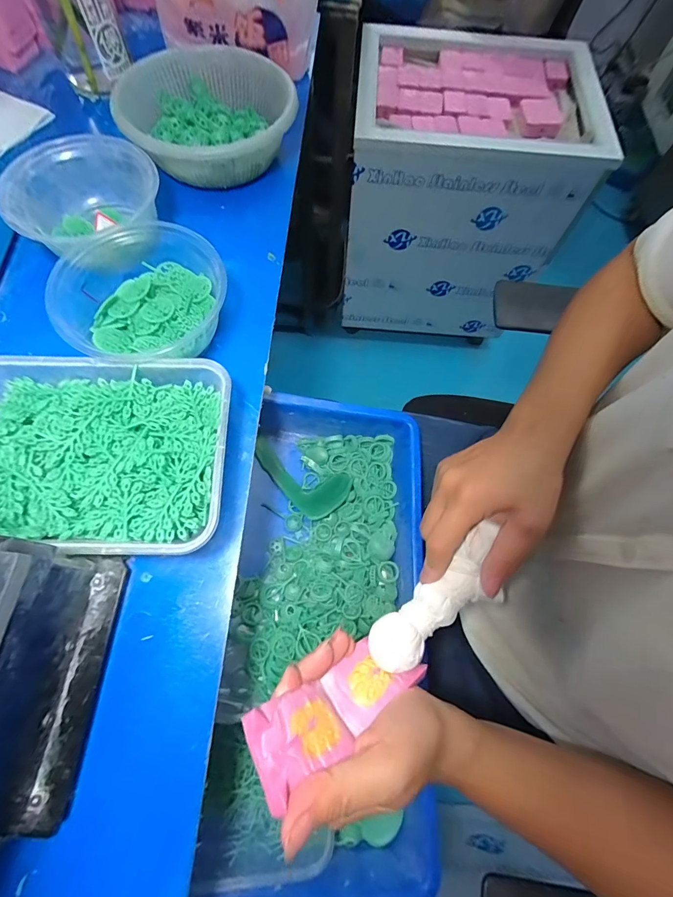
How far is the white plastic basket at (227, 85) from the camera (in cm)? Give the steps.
Edges: (109, 107), (298, 107)
Real size ≈ 21.0 cm
Size in pixels = 298 - 109 = 189 px
Focal length ≈ 380 px
Distance from the camera = focal length × real size / size in pixels = 380 × 21.0 / 189 = 42.2 cm
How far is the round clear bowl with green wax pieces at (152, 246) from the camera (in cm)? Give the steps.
Edges: (44, 290), (226, 290)
Real size ≈ 16.0 cm
Size in pixels = 226 - 44 = 182 px
Distance from the camera = focal length × real size / size in pixels = 380 × 16.0 / 182 = 33.4 cm
